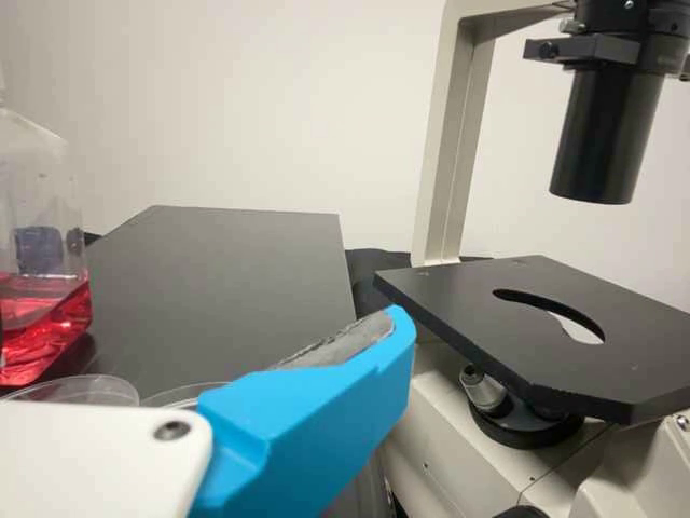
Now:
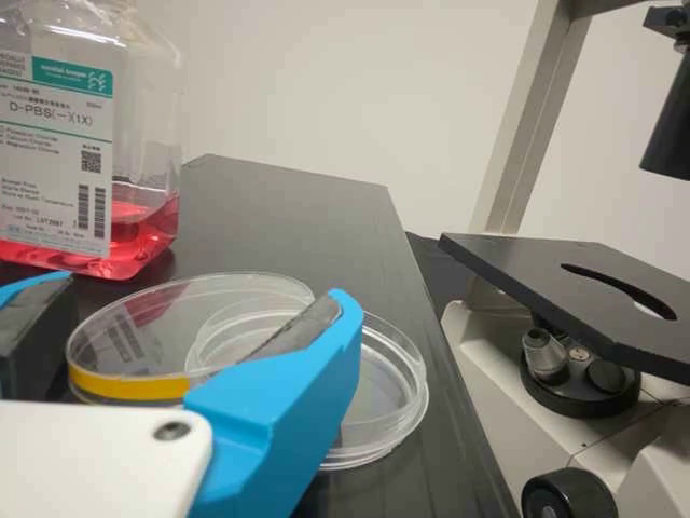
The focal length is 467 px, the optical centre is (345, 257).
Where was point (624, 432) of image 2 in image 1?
[571, 460]
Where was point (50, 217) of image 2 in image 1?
out of view
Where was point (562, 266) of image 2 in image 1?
[494, 292]
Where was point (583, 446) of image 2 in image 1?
[531, 480]
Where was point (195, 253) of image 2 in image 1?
[113, 334]
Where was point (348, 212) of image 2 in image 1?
[291, 253]
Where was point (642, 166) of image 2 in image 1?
[550, 191]
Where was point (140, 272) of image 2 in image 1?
[49, 368]
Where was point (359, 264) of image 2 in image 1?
[291, 318]
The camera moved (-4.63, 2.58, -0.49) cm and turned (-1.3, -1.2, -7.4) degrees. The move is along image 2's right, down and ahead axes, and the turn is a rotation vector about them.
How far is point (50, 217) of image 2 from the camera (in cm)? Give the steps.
Same point in image 1: out of view, so can't triangulate
Estimated depth ≈ 23.6 cm
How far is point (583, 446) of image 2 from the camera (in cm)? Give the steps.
Same point in image 1: (531, 480)
Lens distortion: small
Corrected for the turn = (531, 480) rotated by (1.3, 1.2, 7.4) degrees = (511, 491)
Parallax in x = 511 - 583 = -72 px
Pixels from centre = 511 - 345 = 166 px
Depth = (focal length * move right - pixels from centre * move ahead) / parallax = (467 * (-4.63) - 166 * (-0.49)) / (-72) = (-2162.21 - (-81.34)) / (-72) = -2080.87 / (-72) = 28.9 cm
